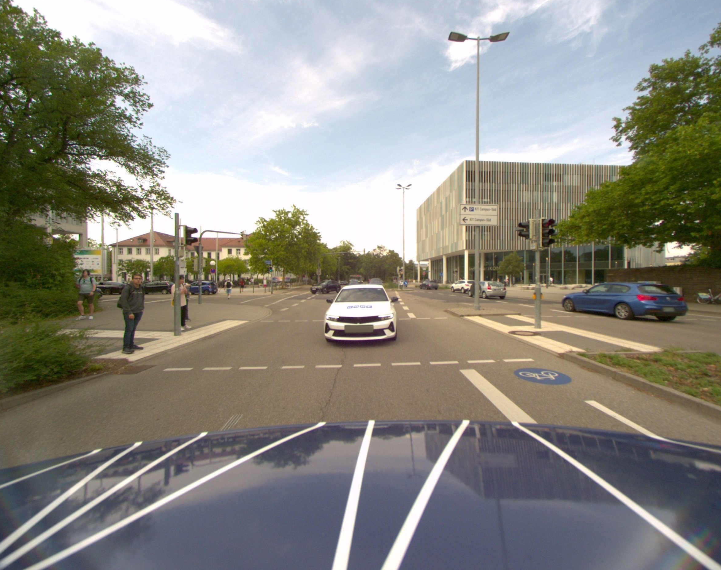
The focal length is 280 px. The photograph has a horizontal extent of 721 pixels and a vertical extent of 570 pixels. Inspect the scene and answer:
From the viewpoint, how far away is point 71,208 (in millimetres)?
16731

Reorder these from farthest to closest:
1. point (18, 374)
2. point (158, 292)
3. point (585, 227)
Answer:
point (158, 292), point (585, 227), point (18, 374)

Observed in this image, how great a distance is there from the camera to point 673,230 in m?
17.8

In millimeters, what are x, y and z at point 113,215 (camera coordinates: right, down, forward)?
(-18159, -5140, 21334)

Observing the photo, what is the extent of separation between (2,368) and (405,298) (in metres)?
19.7

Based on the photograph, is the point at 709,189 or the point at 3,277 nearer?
the point at 3,277

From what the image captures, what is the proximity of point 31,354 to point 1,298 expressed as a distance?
8.11 metres

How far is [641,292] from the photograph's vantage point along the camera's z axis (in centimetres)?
962

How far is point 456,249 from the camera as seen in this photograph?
6619 cm

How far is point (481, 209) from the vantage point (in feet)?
39.3

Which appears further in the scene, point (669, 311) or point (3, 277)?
point (3, 277)

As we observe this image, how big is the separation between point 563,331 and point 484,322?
96.7 inches

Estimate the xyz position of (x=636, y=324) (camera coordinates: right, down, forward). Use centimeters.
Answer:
(970, 139, 940)

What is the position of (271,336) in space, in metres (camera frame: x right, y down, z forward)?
(-2.68, 1.58, 8.63)

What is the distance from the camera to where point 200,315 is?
44.0 feet

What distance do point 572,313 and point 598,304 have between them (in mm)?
1828

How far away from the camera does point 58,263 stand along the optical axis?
12.2m

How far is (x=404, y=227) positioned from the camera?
38.1 metres

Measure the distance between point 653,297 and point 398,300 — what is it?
1355cm

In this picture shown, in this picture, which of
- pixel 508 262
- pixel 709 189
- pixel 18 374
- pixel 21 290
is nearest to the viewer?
pixel 18 374

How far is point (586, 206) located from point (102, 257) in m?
50.8

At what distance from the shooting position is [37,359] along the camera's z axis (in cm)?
419

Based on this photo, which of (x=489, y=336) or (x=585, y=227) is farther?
(x=585, y=227)
